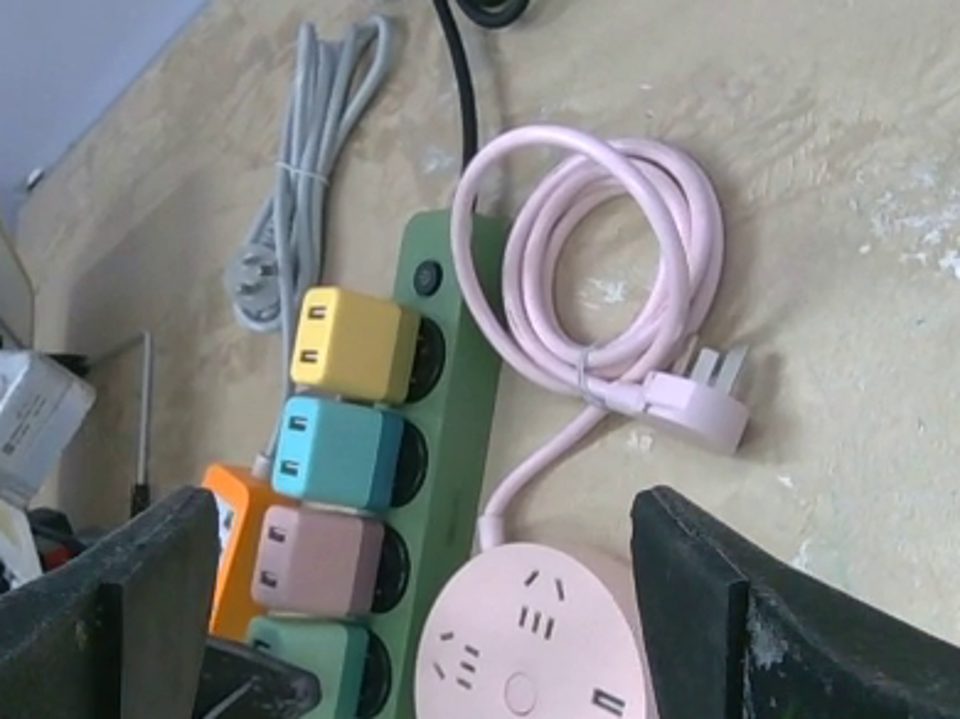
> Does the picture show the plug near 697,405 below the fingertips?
No.
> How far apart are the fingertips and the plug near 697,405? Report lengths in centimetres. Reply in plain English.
The distance separating the plug near 697,405 from the fingertips is 18.1 cm.
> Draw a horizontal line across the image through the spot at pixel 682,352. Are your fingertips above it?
No.
